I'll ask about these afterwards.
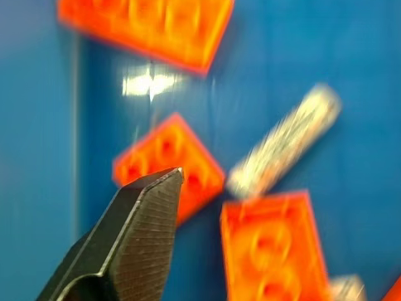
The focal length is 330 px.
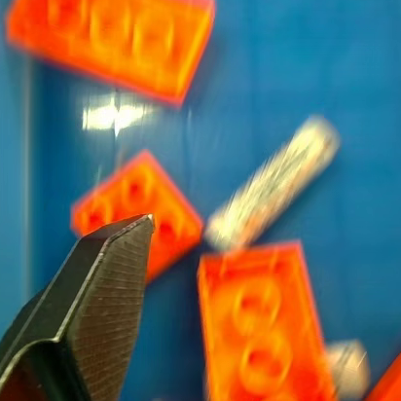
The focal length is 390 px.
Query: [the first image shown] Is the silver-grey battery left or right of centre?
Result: right
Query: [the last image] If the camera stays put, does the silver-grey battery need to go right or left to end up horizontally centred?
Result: left
